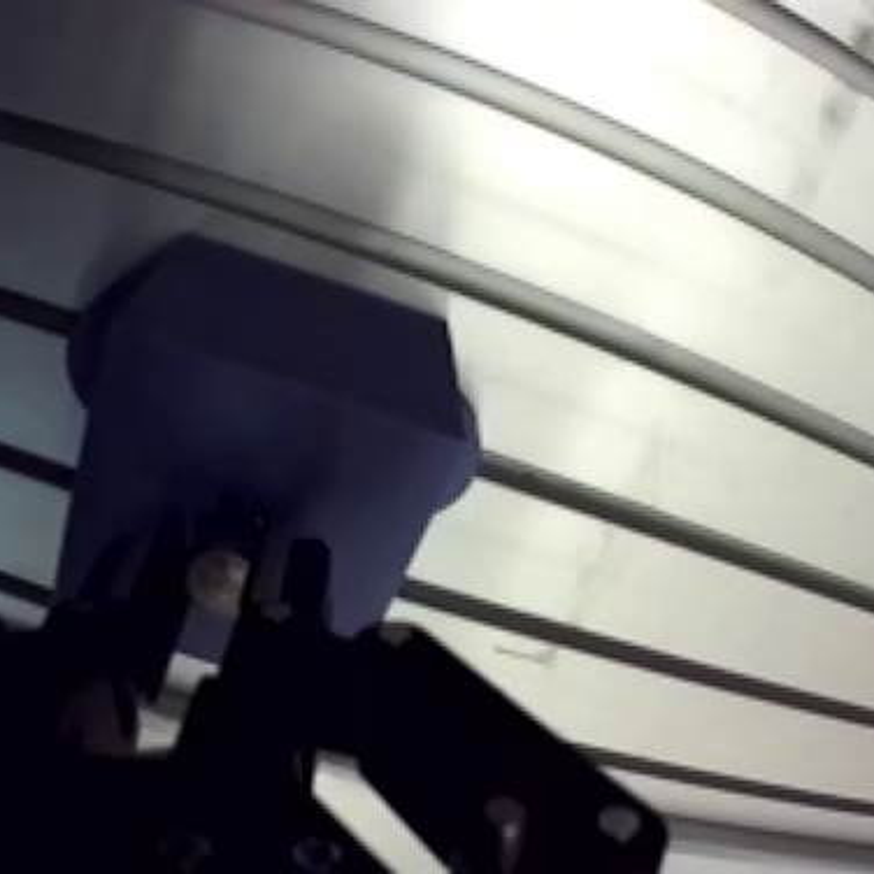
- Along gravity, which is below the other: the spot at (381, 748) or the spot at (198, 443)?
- It's the spot at (198, 443).
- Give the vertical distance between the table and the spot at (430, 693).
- Its height is 5.5 inches.
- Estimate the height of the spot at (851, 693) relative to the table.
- It's 0.0 inches up.
